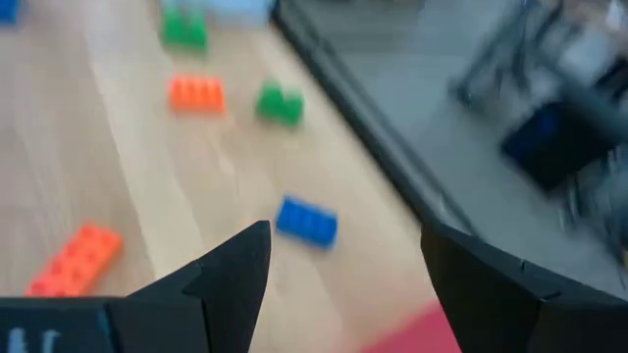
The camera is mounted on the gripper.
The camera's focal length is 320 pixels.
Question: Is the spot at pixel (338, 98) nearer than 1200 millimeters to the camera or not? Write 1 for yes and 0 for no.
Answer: 1

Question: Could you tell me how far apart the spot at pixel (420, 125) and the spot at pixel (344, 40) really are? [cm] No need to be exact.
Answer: ~92 centimeters.

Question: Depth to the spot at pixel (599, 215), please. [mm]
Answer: ~2055 millimeters.

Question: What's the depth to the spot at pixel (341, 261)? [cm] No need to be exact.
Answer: ~34 centimeters.

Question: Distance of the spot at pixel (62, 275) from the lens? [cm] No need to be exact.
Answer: ~23 centimeters.

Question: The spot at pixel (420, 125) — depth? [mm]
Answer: ~2077 millimeters.

